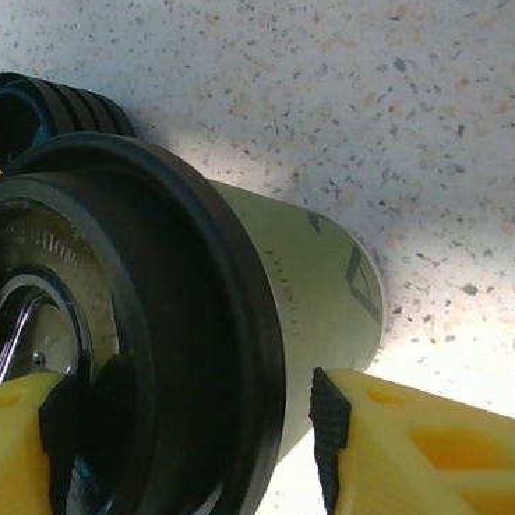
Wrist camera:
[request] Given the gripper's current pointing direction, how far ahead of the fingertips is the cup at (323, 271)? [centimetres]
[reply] About 4.3 centimetres.
